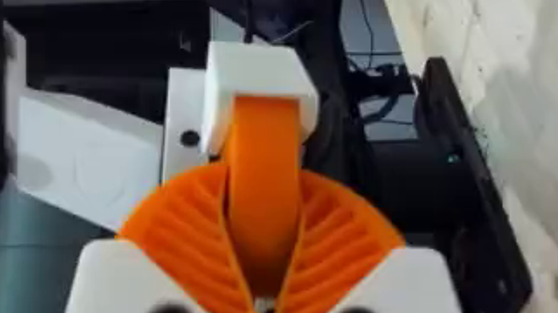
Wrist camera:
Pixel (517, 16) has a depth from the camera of 36.6 centimetres.
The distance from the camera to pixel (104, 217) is 30.0 centimetres.
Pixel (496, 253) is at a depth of 37.6 centimetres.
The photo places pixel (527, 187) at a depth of 36.2 centimetres.
